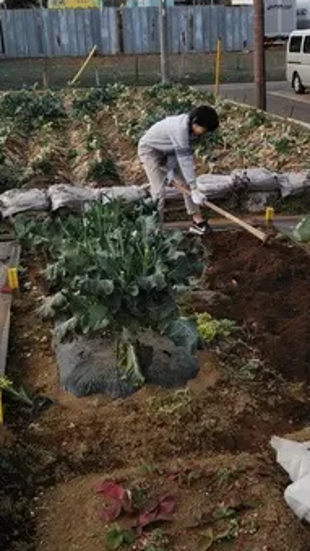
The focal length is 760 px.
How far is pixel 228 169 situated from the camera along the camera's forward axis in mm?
10664

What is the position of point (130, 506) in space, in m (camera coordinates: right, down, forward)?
(-0.10, 0.97, 3.31)

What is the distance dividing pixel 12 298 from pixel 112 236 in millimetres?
1763

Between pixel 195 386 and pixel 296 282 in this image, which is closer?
pixel 195 386

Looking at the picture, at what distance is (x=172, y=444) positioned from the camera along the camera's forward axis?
394 centimetres

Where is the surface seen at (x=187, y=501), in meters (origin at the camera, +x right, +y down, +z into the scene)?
(0.14, 0.97, 3.35)

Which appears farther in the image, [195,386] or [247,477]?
[195,386]

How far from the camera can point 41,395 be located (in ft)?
15.0

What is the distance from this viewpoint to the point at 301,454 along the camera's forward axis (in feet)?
11.7

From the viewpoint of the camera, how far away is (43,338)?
5.39m

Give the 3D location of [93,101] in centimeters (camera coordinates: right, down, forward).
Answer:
(-148, -418, 1814)

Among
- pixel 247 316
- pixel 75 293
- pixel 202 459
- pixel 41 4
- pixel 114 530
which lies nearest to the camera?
pixel 114 530

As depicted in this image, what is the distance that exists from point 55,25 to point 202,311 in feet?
114

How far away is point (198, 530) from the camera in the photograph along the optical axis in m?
3.16

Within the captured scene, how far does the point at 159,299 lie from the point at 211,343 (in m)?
0.80

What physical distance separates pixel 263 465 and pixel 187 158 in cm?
400

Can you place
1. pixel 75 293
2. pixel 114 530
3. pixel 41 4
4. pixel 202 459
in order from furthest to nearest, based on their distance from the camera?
1. pixel 41 4
2. pixel 75 293
3. pixel 202 459
4. pixel 114 530

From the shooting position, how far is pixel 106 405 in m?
4.38

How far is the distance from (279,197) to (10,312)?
418 centimetres

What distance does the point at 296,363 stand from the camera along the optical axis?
15.6ft

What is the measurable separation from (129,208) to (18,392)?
2565mm

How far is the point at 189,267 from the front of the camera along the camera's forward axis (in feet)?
15.2

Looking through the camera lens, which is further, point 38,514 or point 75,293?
point 75,293
